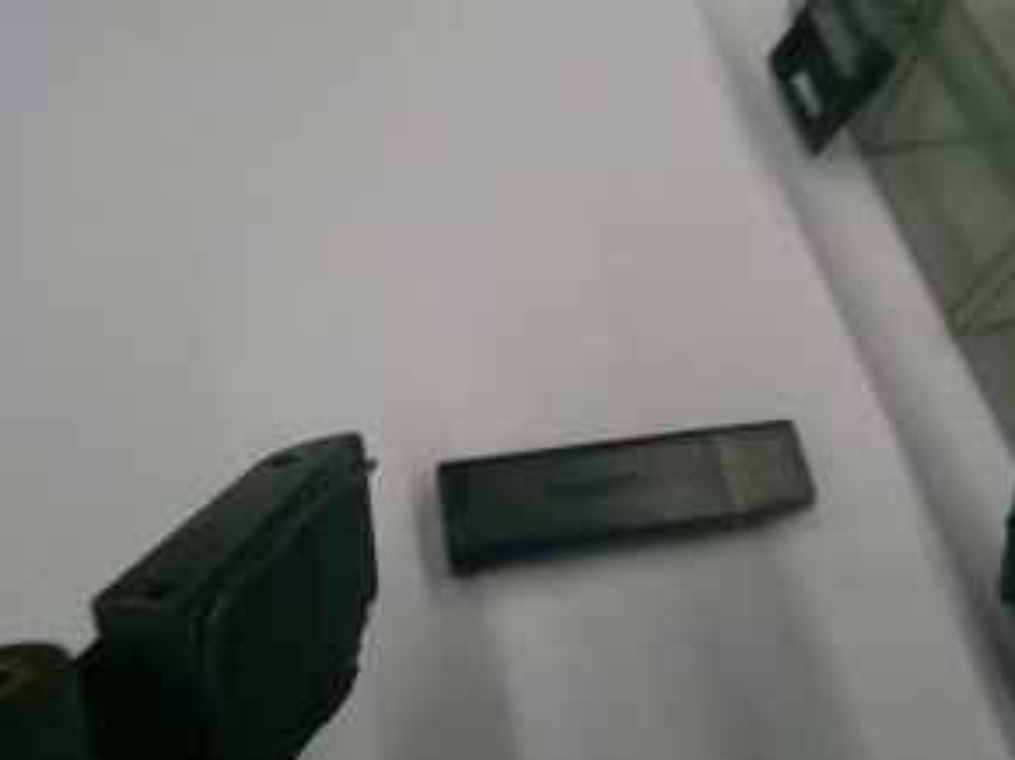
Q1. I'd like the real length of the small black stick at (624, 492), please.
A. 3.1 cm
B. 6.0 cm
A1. B. 6.0 cm

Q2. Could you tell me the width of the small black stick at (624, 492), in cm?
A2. 1.5 cm

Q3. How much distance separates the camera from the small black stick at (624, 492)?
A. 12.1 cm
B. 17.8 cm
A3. A. 12.1 cm

